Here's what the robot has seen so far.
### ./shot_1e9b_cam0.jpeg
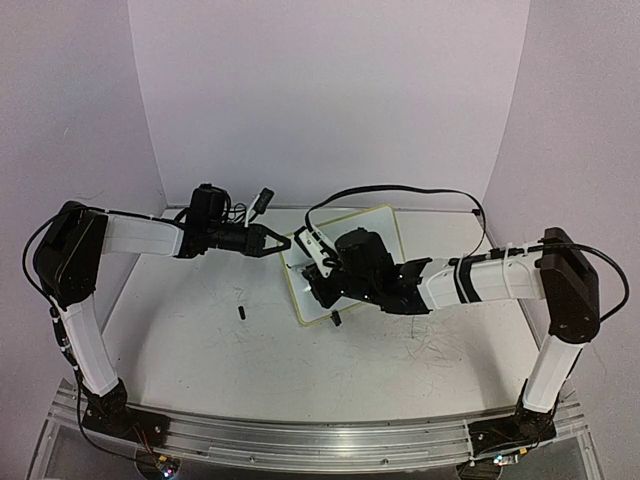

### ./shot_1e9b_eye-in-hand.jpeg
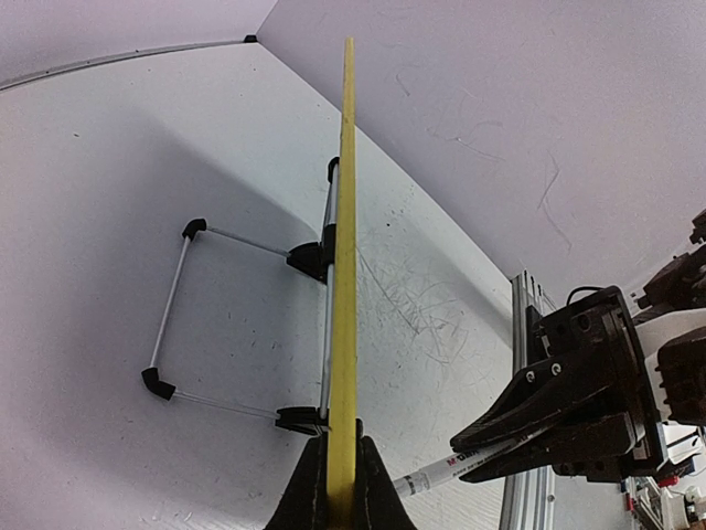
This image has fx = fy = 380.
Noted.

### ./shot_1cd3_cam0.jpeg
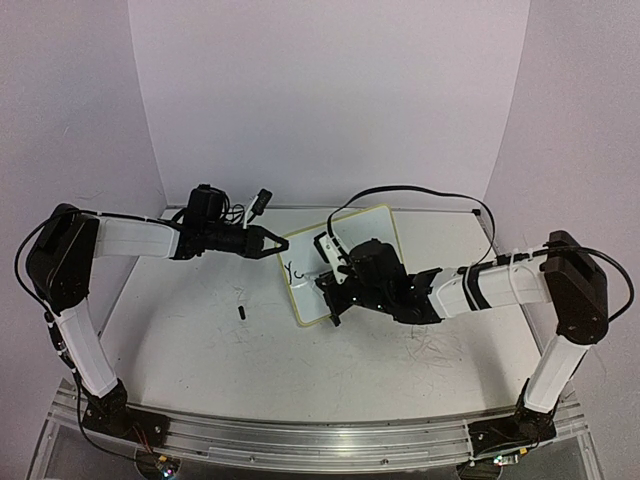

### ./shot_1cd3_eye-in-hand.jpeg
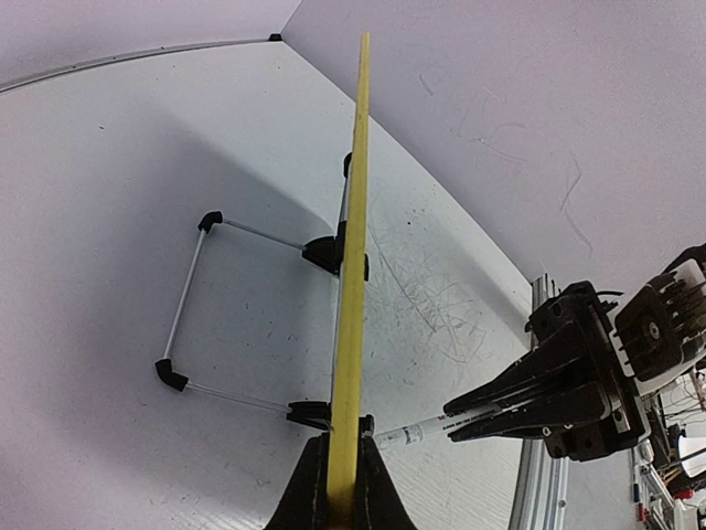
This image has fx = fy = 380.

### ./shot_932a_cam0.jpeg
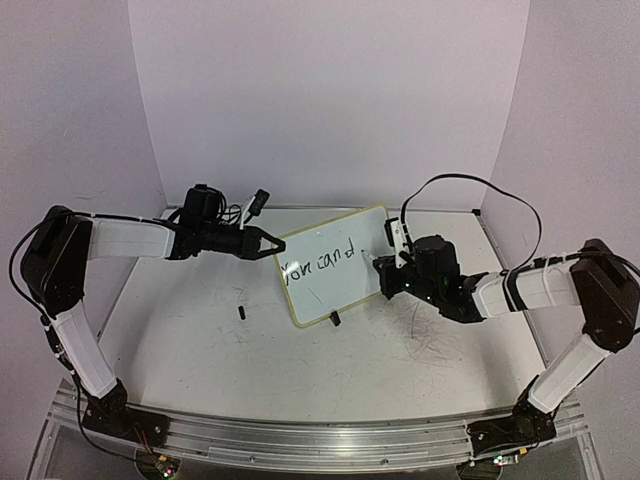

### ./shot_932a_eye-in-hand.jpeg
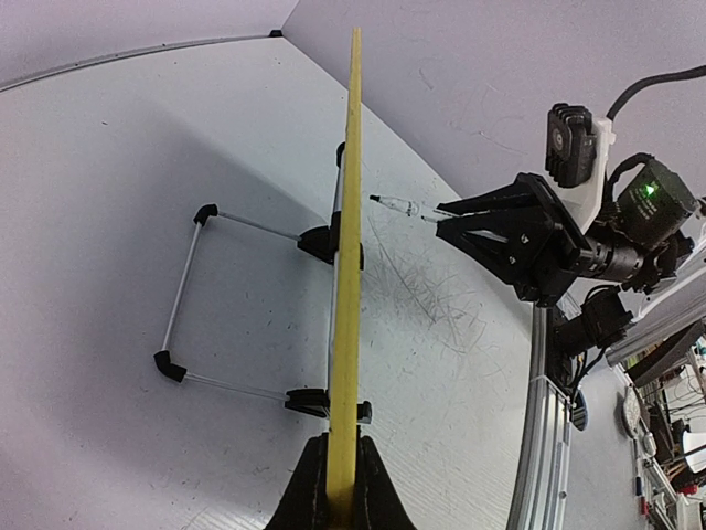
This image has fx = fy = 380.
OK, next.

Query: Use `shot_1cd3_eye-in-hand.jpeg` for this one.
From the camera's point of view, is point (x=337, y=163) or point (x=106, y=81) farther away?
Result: Point (x=337, y=163)
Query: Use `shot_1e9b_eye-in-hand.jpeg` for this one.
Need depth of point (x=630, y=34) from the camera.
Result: Around 43.1 cm
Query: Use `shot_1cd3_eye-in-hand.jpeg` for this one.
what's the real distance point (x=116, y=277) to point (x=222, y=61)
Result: Around 39.4 cm
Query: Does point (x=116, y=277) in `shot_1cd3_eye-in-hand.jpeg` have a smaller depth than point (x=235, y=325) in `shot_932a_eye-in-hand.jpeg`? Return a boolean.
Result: True
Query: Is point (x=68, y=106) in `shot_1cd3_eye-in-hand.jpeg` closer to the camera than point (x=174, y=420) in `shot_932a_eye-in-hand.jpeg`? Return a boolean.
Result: False
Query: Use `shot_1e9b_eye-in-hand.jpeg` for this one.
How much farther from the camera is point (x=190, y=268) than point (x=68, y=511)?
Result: Around 15.2 cm
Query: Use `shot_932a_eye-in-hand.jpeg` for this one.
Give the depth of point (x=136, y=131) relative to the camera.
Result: Around 32.7 cm
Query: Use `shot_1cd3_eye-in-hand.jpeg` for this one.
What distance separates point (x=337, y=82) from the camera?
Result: Around 68.2 cm
